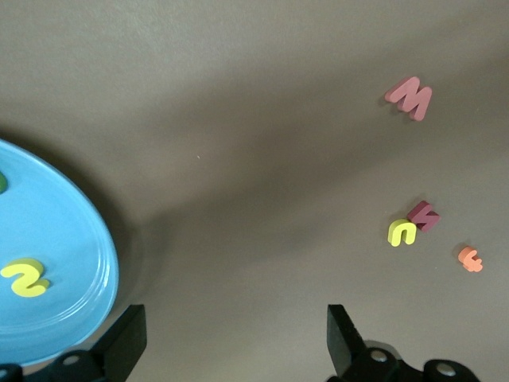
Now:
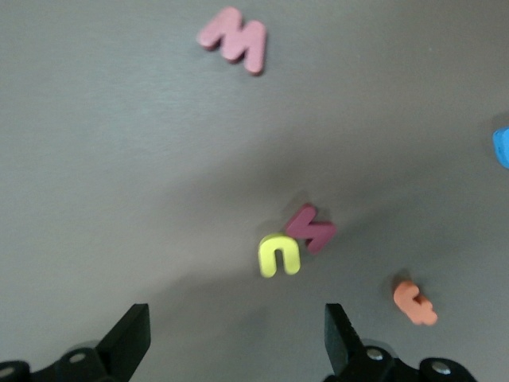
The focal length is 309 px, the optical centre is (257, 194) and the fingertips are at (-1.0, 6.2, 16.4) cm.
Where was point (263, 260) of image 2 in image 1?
[394, 236]
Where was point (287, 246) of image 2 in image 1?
[410, 228]
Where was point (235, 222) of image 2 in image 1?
[379, 212]
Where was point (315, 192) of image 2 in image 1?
[430, 193]
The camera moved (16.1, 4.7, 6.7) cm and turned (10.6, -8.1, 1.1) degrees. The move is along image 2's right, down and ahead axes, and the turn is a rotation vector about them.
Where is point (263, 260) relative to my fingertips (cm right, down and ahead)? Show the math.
In image 1: (394, 236)
Lens distortion: small
Without the rotation = (394, 236) rotated by (-10.6, 8.1, -1.1) degrees = (460, 299)
Disparity in x = 460 − 263 = 197 px
Pixels from centre = 460 − 257 = 203 px
Depth = (focal length × move right − pixels from centre × move ahead) / disparity = (309 × 16.1 − 203 × 6.7) / 197 = (4974.9 − 1360.1) / 197 = 3614.8 / 197 = 18.3 cm
Right of the camera = (x − centre x) × depth / focal length = (263 − 257) × 18.3 / 309 = 0.4 cm
Down from the camera = (y − centre y) × depth / focal length = (260 − 194) × 18.3 / 309 = 3.9 cm
From the fingertips = (right, down, depth) − fingertips = (0.4, 3.9, 18.3) − (-1.0, 6.2, 16.4) = (1.4, -2.3, 1.9) cm
Is that point where the fingertips would close? no
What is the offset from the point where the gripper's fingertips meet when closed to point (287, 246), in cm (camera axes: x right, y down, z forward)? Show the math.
In image 1: (410, 228)
Lens distortion: small
Without the rotation = (410, 228) rotated by (-10.6, 8.1, -1.1) degrees = (478, 290)
Disparity in x = 478 − 287 = 191 px
Pixels from centre = 478 − 257 = 221 px
Depth = (focal length × move right − pixels from centre × move ahead) / disparity = (309 × 16.1 − 221 × 6.7) / 191 = (4974.9 − 1480.7) / 191 = 3494.2 / 191 = 18.3 cm
Right of the camera = (x − centre x) × depth / focal length = (287 − 257) × 18.3 / 309 = 1.8 cm
Down from the camera = (y − centre y) × depth / focal length = (246 − 194) × 18.3 / 309 = 3.1 cm
From the fingertips = (right, down, depth) − fingertips = (1.8, 3.1, 18.3) − (-1.0, 6.2, 16.4) = (2.8, -3.1, 1.9) cm
Is that point where the fingertips would close? no
